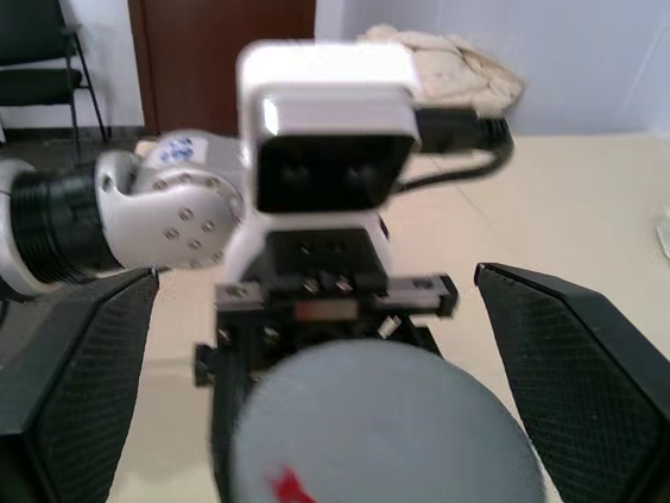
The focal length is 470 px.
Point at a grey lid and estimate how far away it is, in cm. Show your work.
Position in the image: (389, 434)
Edges: (235, 434), (524, 434)
Size in pixels = 524 - 235 = 289 px
Actual size ~ 4.6 cm
Depth = focal length * actual size / size in pixels = 470 * 4.6 / 289 = 7.5 cm
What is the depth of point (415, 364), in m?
0.086
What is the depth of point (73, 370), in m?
0.063
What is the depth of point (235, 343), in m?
0.141
